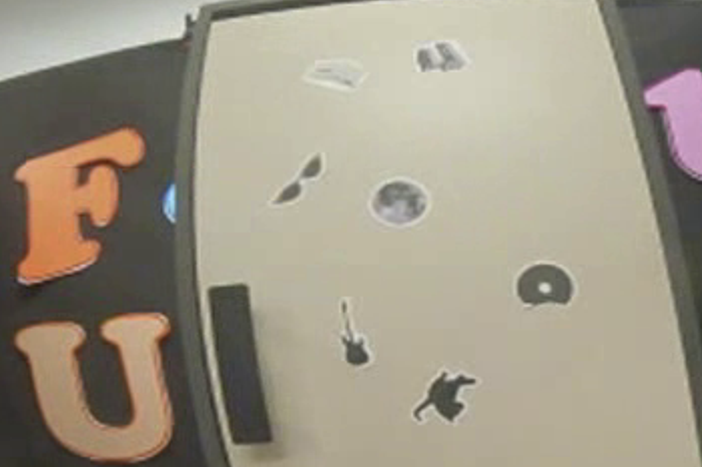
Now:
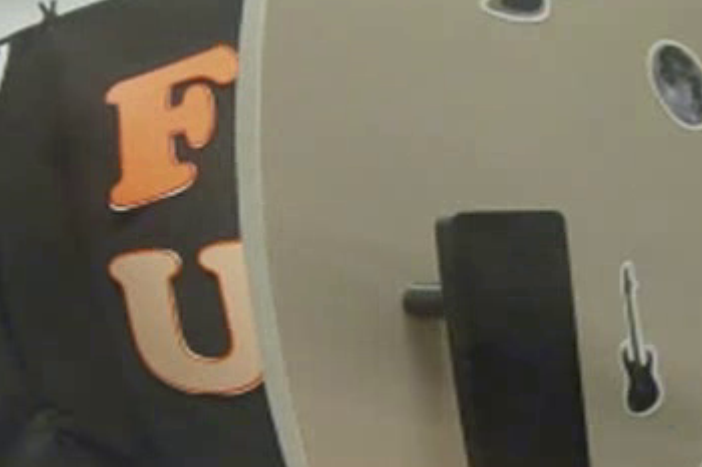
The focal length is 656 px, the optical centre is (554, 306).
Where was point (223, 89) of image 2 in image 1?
[127, 171]
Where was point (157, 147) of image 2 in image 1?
[63, 224]
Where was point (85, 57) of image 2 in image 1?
out of view
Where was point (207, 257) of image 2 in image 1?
[110, 330]
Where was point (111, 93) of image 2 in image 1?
[21, 170]
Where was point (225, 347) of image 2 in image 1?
[128, 416]
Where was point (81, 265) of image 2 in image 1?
out of view
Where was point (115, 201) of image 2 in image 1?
[22, 275]
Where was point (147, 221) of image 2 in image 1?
[52, 295]
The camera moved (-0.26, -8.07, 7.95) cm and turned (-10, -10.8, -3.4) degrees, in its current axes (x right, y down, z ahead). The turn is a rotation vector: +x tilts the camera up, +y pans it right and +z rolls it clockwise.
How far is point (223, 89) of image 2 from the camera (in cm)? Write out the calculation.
Match in image 1: (127, 171)
Lens distortion: too large to triangulate
Estimated depth ≈ 99.6 cm
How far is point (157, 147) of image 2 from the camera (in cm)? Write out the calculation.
Match in image 1: (63, 224)
Lens distortion: too large to triangulate
Estimated depth ≈ 99.1 cm
